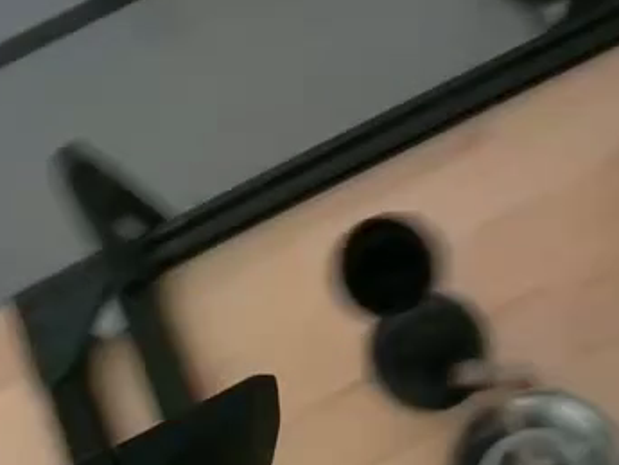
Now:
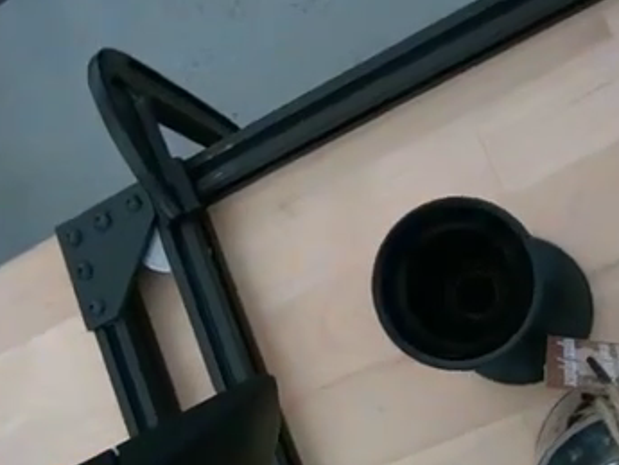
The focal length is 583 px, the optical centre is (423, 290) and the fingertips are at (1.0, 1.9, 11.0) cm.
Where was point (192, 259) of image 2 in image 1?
[142, 321]
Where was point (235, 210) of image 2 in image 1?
[183, 279]
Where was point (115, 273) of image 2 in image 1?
[67, 336]
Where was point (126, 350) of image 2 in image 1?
[73, 407]
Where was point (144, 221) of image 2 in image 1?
[93, 292]
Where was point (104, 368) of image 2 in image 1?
[50, 426]
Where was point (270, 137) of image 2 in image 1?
[218, 214]
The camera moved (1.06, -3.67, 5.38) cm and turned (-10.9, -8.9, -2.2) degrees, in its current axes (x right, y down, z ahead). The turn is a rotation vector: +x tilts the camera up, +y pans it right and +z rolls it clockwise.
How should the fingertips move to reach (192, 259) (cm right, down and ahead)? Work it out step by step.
Match in image 1: (142, 321)
Lens distortion: small
Corrected for the turn = (142, 321) rotated by (10.9, 8.9, 2.2) degrees = (246, 202)
Shift in y = 202 - 259 = -57 px
Pixels from centre = 202 - 290 = -88 px
Depth = (focal length * move down - pixels from centre * move ahead) / shift = (583 * (-3.67) - (-88) * 5.38) / (-57) = (-2139.61 - (-473.44)) / (-57) = -1666.17 / (-57) = 29.2 cm
Right of the camera = (x - centre x) * depth / focal length = (192 - 423) * 29.2 / 583 = -11.6 cm
Down from the camera = (y - centre y) * depth / focal length = (259 - 290) * 29.2 / 583 = -1.6 cm
Offset = (right, down, depth) - fingertips = (-11.6, -1.6, 29.2) - (1.0, 1.9, 11.0) = (-12.6, -3.5, 18.2) cm
If I closed now, would that point be between the fingertips? no
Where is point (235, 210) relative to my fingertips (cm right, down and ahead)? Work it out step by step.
Match in image 1: (183, 279)
Lens distortion: small
Corrected for the turn = (183, 279) rotated by (10.9, 8.9, 2.2) degrees = (282, 162)
Shift in y = 162 - 210 = -48 px
Pixels from centre = 162 - 290 = -128 px
Depth = (focal length * move down - pixels from centre * move ahead) / shift = (583 * (-3.67) - (-128) * 5.38) / (-48) = (-2139.61 - (-688.64)) / (-48) = -1450.97 / (-48) = 30.2 cm
Right of the camera = (x - centre x) * depth / focal length = (235 - 423) * 30.2 / 583 = -9.7 cm
Down from the camera = (y - centre y) * depth / focal length = (210 - 290) * 30.2 / 583 = -4.1 cm
Offset = (right, down, depth) - fingertips = (-9.7, -4.1, 30.2) - (1.0, 1.9, 11.0) = (-10.7, -6.0, 19.2) cm
If I closed now, would that point be between the fingertips? no
